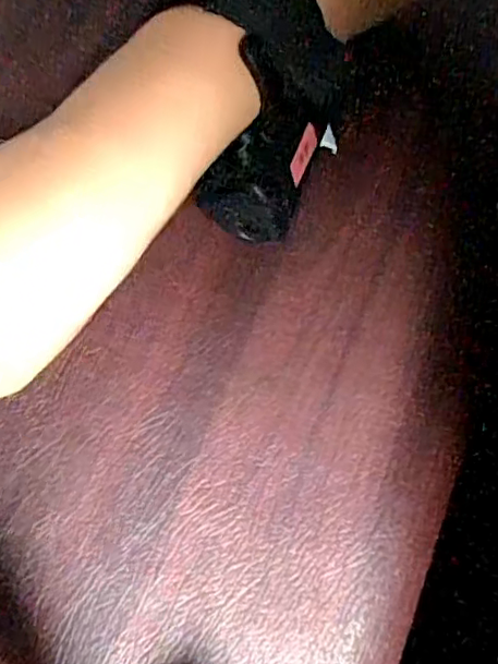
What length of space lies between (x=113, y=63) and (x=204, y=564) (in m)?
0.197

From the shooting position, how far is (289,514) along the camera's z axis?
28.9 centimetres

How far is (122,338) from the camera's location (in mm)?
300

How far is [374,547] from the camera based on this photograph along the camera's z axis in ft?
0.946

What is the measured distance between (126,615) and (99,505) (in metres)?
0.044

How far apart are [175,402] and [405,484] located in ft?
0.341

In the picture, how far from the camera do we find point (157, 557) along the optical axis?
0.279 m

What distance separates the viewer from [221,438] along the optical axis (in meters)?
0.294

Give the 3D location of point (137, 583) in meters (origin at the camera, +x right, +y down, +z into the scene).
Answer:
(-0.045, 0.102, 0.275)

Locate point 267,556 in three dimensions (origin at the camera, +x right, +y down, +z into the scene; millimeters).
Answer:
(7, 92, 284)

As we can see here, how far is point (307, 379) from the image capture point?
30.5cm

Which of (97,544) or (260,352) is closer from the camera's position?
(97,544)

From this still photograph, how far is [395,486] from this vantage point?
297mm

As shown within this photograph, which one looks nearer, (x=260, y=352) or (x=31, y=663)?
(x=31, y=663)

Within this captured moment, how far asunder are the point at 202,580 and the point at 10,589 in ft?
0.255

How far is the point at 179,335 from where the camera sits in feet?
0.996

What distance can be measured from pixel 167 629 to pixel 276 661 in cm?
4.4

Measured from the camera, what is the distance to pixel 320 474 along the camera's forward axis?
29.5 centimetres

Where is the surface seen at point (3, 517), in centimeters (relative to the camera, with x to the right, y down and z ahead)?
(-10.2, 7.7, 27.6)

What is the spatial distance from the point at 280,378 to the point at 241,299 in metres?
0.041
